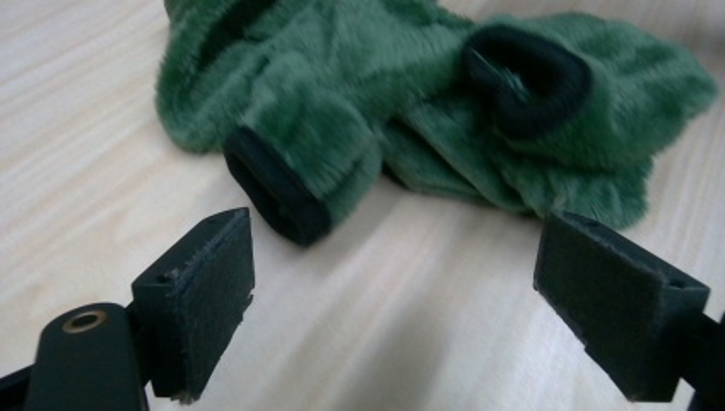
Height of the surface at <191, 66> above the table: 1.9 cm
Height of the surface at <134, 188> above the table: 0.0 cm
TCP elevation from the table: 3.8 cm
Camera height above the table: 13.9 cm
